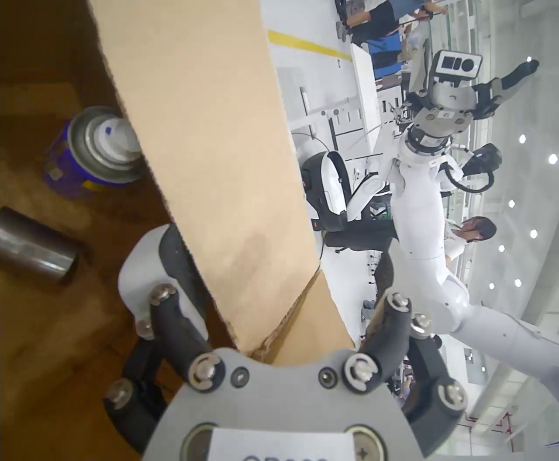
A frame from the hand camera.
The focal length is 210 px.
Query: Say the depth of the surface at (56, 256).
a: 7 centimetres
b: 40 centimetres
c: 13 centimetres
d: 23 centimetres
Result: c
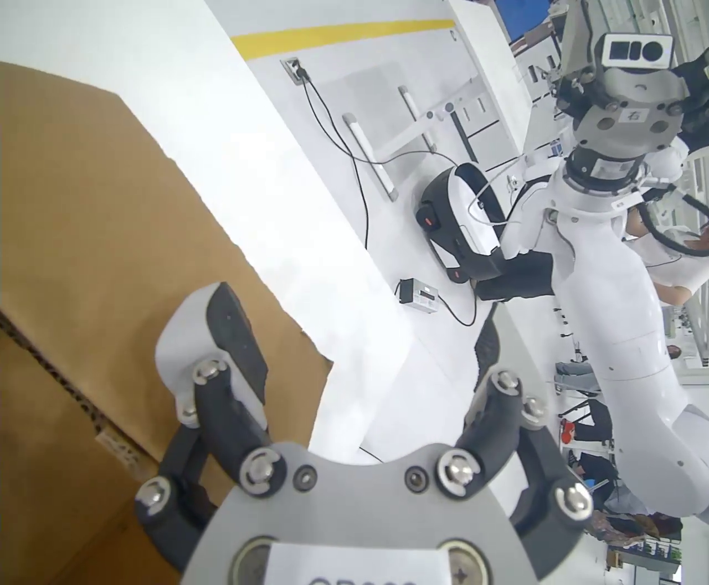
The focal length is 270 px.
Query: Say the depth of the surface at (417, 397).
a: 31 centimetres
b: 141 centimetres
c: 66 centimetres
Result: b
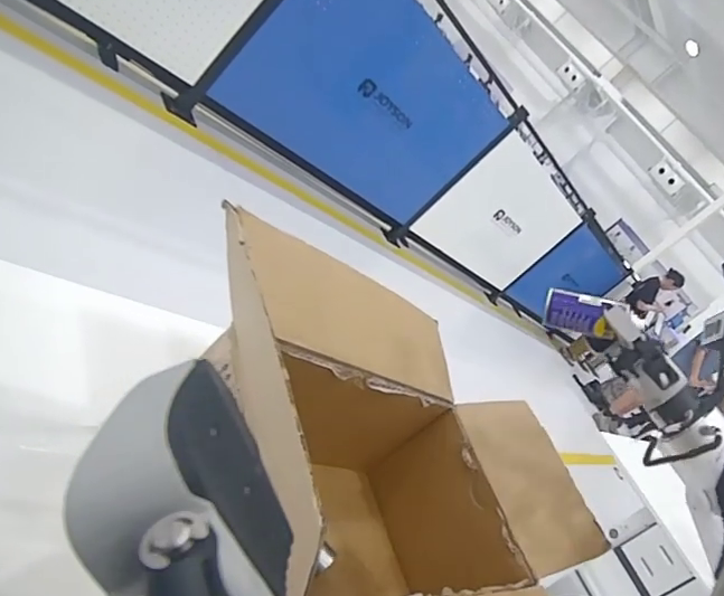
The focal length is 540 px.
Query: Say the depth of the surface at (514, 240).
a: 409 centimetres
b: 698 centimetres
Result: a
